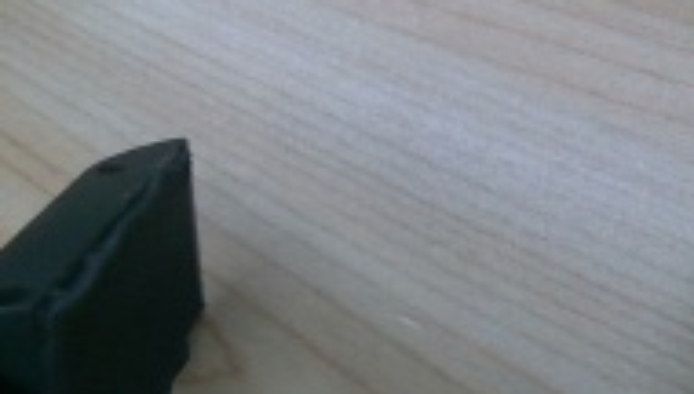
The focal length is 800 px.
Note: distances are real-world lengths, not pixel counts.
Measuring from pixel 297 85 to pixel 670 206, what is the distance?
0.189 ft

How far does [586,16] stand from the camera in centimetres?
12.2

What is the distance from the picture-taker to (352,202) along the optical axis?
11.3 cm

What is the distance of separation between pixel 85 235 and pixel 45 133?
0.189 ft

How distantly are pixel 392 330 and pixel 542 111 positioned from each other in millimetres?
39

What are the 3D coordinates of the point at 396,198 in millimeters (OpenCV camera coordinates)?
(7, 0, 113)

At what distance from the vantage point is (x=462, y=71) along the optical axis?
0.120 m

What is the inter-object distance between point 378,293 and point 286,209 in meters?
0.018

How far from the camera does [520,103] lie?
4.60 inches

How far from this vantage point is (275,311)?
0.353ft

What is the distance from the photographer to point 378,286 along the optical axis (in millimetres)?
108

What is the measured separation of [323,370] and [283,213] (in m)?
0.023

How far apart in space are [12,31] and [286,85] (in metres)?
0.047

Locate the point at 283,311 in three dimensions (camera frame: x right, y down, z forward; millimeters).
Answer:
(-8, 15, 108)

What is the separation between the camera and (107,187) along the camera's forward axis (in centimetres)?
8.0

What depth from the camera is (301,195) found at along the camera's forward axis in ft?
0.376

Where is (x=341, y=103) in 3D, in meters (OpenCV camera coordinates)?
(-0.001, -0.014, 0.120)

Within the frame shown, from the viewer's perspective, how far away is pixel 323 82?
4.80 inches
